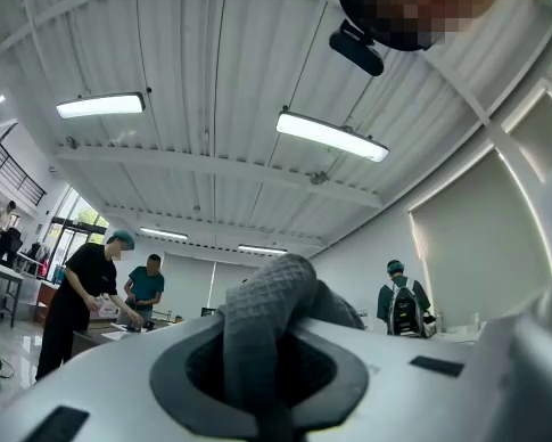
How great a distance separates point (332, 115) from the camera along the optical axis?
1.61 metres

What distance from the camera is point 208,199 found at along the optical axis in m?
2.95

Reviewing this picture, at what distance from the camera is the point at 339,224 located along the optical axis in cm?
368.6

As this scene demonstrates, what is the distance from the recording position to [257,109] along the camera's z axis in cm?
156.3

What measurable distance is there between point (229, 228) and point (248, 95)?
2.88 meters

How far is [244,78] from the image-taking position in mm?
1273

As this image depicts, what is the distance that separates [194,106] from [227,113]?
0.35m

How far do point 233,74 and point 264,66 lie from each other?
281 millimetres

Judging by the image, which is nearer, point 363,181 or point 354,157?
point 354,157

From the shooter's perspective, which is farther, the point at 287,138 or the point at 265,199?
the point at 265,199

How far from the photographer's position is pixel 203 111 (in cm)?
152.2

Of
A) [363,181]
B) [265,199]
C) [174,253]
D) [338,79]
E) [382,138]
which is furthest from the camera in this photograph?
[174,253]

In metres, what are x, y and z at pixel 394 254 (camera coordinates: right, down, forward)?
(1.968, 0.538, 2.590)

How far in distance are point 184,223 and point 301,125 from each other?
3.25 meters

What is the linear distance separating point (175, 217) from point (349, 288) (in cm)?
410.0

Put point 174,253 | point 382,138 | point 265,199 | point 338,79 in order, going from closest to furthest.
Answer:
point 338,79 < point 382,138 < point 265,199 < point 174,253

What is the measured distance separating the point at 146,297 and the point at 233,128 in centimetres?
244.3

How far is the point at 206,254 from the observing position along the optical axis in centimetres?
477.1

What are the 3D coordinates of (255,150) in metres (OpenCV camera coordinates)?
(-0.240, -0.872, 2.037)

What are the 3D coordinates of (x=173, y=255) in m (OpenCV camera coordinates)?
(-3.060, 1.053, 4.544)

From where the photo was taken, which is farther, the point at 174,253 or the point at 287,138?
the point at 174,253

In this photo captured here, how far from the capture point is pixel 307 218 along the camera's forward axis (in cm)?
347.9

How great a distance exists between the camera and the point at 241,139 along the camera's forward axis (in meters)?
1.88
